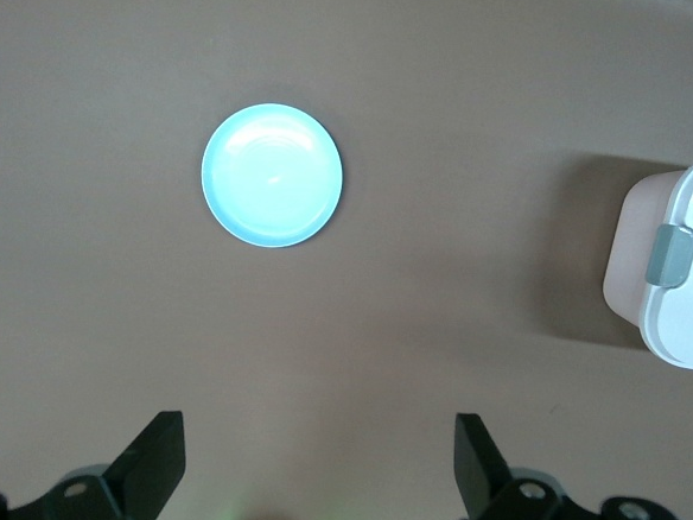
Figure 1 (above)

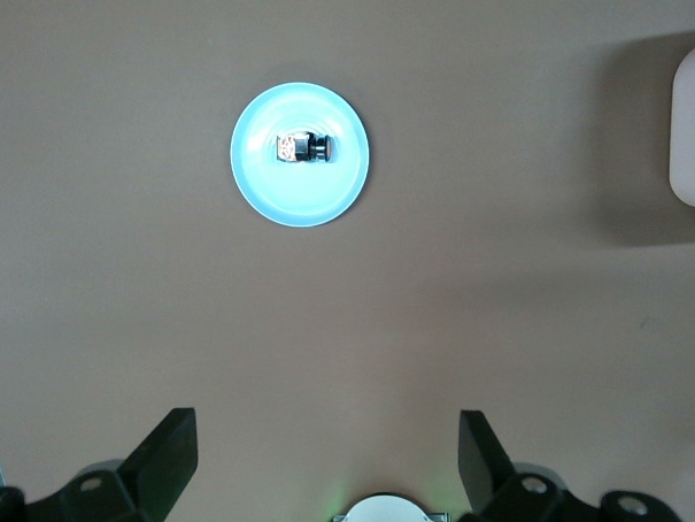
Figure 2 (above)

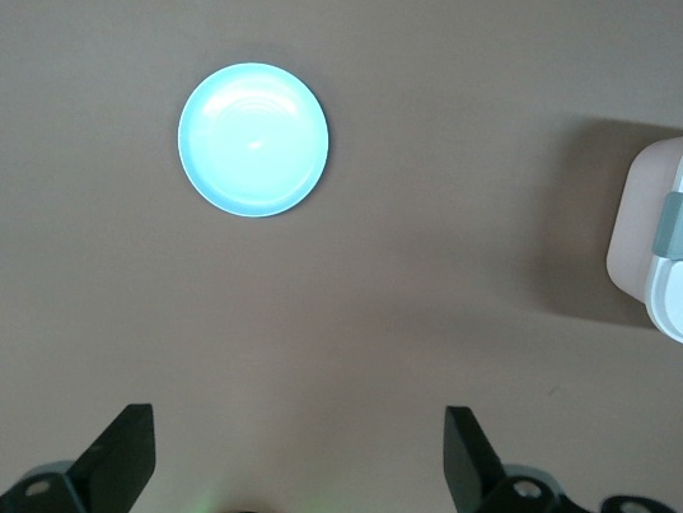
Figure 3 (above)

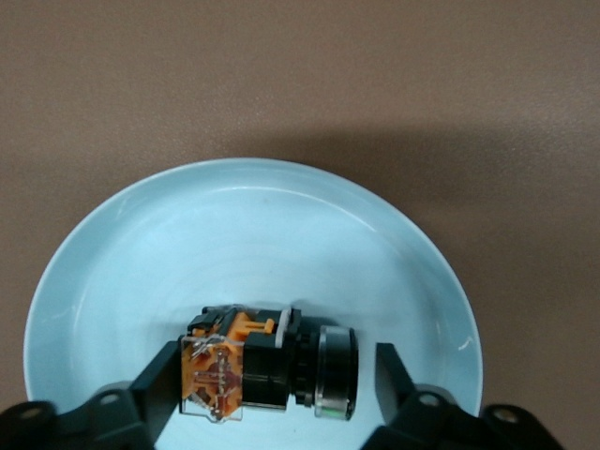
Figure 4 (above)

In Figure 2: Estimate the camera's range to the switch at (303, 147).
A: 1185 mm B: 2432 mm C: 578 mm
C: 578 mm
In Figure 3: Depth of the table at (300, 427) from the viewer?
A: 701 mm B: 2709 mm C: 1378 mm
A: 701 mm
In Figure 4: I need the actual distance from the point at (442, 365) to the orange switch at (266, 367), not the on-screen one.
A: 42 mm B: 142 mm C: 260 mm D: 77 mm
D: 77 mm
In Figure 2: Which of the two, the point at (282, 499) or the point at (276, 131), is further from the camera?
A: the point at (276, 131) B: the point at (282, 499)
B: the point at (282, 499)
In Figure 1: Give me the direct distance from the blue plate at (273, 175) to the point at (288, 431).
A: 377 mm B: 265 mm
A: 377 mm
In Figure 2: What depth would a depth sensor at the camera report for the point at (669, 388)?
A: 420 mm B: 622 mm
B: 622 mm
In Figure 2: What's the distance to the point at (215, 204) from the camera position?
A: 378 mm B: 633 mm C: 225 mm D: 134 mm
B: 633 mm
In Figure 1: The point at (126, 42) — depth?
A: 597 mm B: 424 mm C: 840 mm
A: 597 mm
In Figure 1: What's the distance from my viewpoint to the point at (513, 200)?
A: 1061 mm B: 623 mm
B: 623 mm
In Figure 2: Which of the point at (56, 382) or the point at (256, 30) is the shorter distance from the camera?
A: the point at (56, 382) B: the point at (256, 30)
B: the point at (256, 30)
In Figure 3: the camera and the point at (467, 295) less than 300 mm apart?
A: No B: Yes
A: No
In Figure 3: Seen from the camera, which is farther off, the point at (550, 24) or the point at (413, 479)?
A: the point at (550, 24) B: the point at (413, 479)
B: the point at (413, 479)
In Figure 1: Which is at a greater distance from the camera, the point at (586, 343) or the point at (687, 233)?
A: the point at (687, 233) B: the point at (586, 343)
B: the point at (586, 343)
